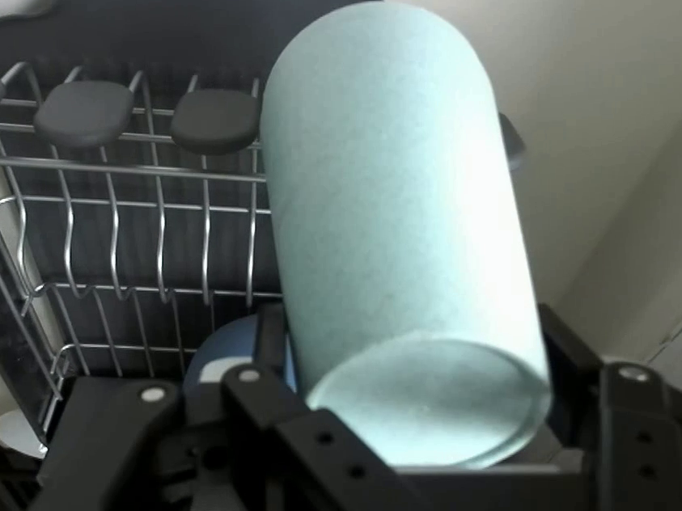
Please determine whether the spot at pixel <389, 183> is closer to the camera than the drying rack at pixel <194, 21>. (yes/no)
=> yes
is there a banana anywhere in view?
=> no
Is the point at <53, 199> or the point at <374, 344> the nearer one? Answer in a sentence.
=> Of the point at <53, 199> and the point at <374, 344>, nearest the camera position is the point at <374, 344>.
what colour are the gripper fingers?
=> black
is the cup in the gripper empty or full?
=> empty
